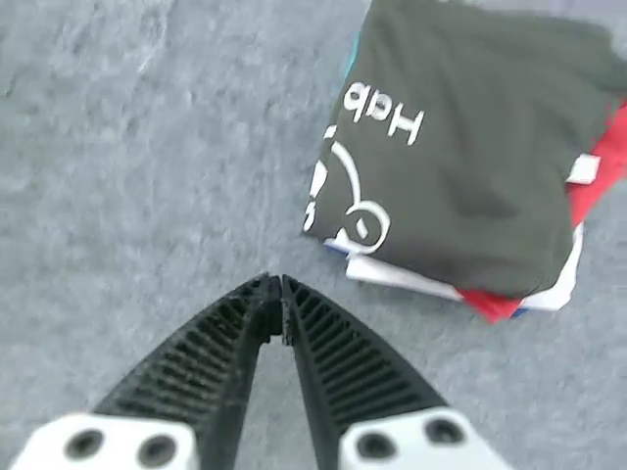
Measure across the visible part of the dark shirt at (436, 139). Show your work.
True span ≈ 16.6 cm
Endpoints: (334, 109), (605, 190)
Span in pixels = √((605 - 334)² + (190 - 109)²) = 283 px
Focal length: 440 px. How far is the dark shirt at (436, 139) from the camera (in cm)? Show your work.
Depth = focal length × true span / span in pixels = 440 × 16.6 / 283 = 25.8 cm
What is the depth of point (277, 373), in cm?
29.4
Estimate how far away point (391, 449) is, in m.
0.074
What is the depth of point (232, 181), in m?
0.289
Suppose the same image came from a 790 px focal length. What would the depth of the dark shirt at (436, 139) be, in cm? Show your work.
Depth = focal length × true span / span in pixels = 790 × 16.6 / 283 = 46.3 cm
